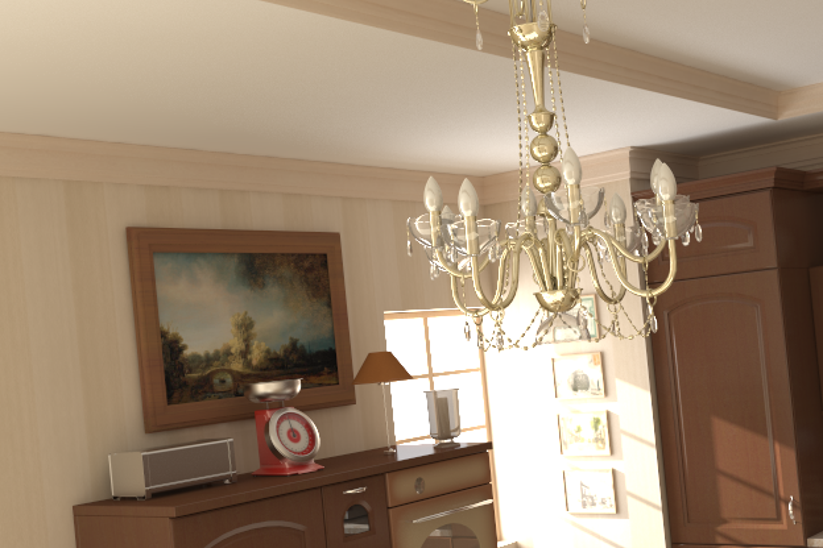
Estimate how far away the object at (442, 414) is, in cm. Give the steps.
Edges: (440, 389), (444, 447)
True size ≈ 22.1 cm
Apparent size = √((444 − 440)² + (447 − 389)²) = 58 px
Focal length ≈ 1170 px
Depth = focal length × true size / apparent size = 1170 × 22.1 / 58 = 445.8 cm
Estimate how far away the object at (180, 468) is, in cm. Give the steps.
Edges: (110, 478), (234, 462)
True size ≈ 40.4 cm
Apparent size = √((234 − 110)² + (478 − 462)²) = 125 px
Depth = focal length × true size / apparent size = 1170 × 40.4 / 125 = 378.1 cm
